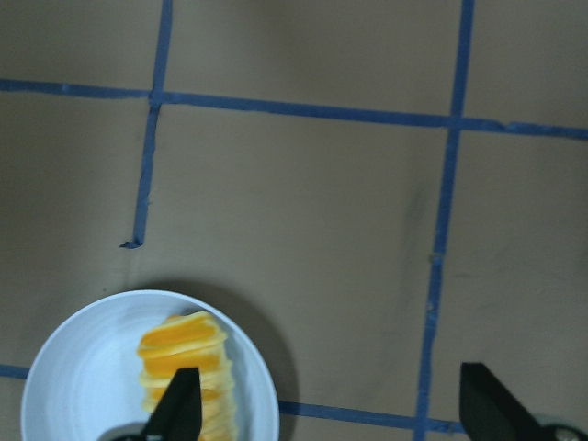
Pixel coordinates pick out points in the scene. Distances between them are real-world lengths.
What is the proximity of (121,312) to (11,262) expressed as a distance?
11.6 cm

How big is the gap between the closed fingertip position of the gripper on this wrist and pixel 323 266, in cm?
21.6

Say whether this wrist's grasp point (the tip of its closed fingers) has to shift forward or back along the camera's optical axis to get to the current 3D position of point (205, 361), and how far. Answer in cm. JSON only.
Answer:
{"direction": "forward", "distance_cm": 17.6}

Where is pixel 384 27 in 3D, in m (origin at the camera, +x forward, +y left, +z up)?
(0.371, -0.077, 0.168)

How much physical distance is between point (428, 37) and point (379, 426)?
1.122 feet

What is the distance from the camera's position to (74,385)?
0.383 meters

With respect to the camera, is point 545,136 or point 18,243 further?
point 18,243

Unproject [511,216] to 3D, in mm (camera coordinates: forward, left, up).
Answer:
(368, -185, 4)

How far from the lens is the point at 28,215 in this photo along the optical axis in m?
0.388

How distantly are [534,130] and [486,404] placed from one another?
1.024ft

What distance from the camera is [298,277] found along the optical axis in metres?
0.377

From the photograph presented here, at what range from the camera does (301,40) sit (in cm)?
37.5

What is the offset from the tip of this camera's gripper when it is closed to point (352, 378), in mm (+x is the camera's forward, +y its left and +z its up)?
(215, -38, -82)

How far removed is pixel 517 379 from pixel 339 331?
0.159 metres

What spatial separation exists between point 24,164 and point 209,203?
17.5 cm

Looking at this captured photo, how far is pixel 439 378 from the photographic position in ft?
1.221

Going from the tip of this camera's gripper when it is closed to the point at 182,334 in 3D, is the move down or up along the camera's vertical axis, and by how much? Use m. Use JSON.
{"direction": "down", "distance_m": 0.033}

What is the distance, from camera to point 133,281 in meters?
0.384

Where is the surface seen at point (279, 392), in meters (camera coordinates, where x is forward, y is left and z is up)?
(0.379, 0.014, -0.153)

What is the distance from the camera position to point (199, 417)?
144mm

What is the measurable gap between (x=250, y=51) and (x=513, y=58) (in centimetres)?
22.7

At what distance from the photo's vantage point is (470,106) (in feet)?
1.207

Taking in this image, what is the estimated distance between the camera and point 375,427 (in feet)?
1.229
